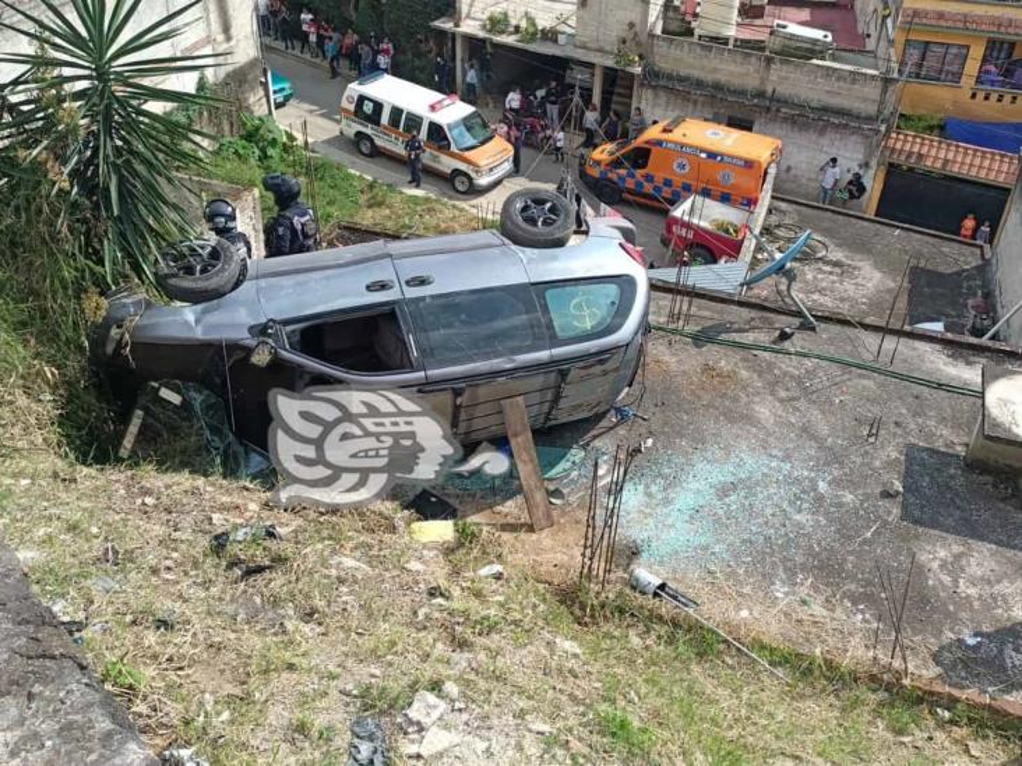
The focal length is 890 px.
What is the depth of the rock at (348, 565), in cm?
588.7
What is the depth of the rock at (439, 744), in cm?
442.2
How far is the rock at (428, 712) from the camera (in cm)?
455.9
